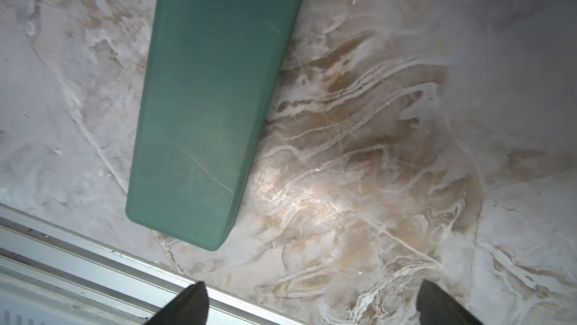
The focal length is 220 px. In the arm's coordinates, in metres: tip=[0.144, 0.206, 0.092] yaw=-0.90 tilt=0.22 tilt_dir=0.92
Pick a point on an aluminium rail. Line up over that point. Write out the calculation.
Aluminium rail: pixel (104, 279)
Where the gripper would land: (321, 210)
Gap right in the image ≈ -0.194 m
Gap up in the image ≈ -0.067 m
Image right, in the arm's axes = (cos(yaw), sin(yaw)) = (cos(-0.90), sin(-0.90)) = (0.622, -0.783)
Image up, in the arm's axes = (-sin(yaw), cos(yaw)) = (0.783, 0.622)
Move = gap right * image right + gap up * image up = -0.194 * (0.622, -0.783) + (-0.067) * (0.783, 0.622) = (-0.173, 0.110) m
Goal = tip + move = (0.144, 0.206) + (-0.173, 0.110) = (-0.029, 0.316) m
Length of the move = sqrt((-0.173)^2 + 0.110^2) = 0.205 m
Lined up before moving (within 0.02 m)? 0.205 >= 0.02, so no
